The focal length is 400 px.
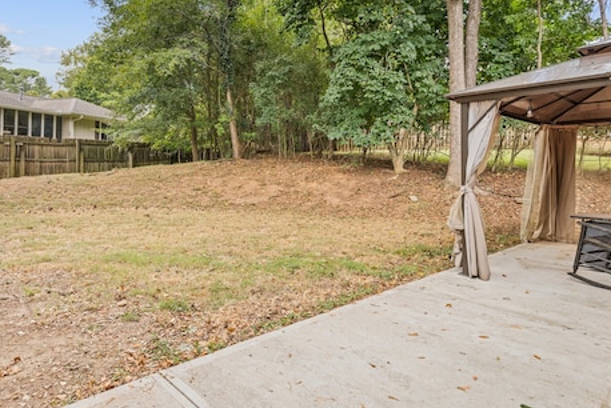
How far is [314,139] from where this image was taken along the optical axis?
1271 centimetres

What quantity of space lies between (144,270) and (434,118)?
8433 millimetres

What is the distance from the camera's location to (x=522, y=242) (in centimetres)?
645

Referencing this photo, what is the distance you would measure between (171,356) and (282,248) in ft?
9.64

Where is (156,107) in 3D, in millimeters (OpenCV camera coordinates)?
(-4976, -3233, 12905)

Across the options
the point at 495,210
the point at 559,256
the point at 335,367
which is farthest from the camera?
the point at 495,210

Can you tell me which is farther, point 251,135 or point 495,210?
point 251,135

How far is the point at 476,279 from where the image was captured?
176 inches

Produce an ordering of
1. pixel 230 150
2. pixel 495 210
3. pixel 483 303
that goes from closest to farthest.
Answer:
pixel 483 303 < pixel 495 210 < pixel 230 150

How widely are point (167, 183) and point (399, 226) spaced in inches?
252

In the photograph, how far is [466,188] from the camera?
4.63m

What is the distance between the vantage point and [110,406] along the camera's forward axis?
206 centimetres

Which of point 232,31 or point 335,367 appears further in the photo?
point 232,31

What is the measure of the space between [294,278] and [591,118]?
17.4 ft

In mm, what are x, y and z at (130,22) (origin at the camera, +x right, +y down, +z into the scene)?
(-5316, -5510, 11456)

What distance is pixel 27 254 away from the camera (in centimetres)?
480

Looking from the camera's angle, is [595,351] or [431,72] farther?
[431,72]

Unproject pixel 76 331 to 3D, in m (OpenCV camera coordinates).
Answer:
(-1.66, 0.92, 2.89)

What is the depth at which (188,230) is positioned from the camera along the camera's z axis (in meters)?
6.55

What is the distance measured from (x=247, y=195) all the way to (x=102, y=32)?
9.56m

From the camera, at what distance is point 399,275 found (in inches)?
181

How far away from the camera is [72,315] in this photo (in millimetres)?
3153

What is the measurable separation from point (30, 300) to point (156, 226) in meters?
3.46
